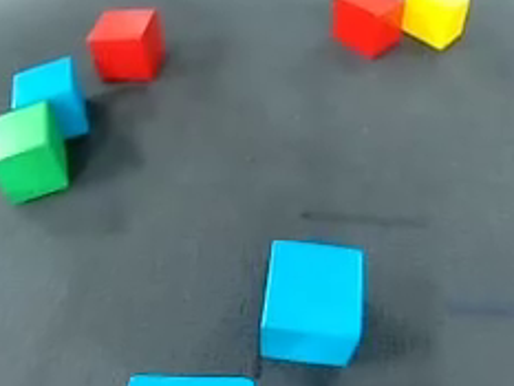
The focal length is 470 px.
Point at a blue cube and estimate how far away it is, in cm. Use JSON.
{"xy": [312, 318], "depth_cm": 13.2}
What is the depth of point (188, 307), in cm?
16.9
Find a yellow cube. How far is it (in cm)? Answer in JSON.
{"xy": [435, 9], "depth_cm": 21.6}
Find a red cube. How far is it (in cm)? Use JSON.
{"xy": [126, 38], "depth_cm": 21.3}
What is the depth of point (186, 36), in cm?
25.5
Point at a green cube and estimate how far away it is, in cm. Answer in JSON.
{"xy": [27, 164], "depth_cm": 18.7}
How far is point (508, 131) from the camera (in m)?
0.20
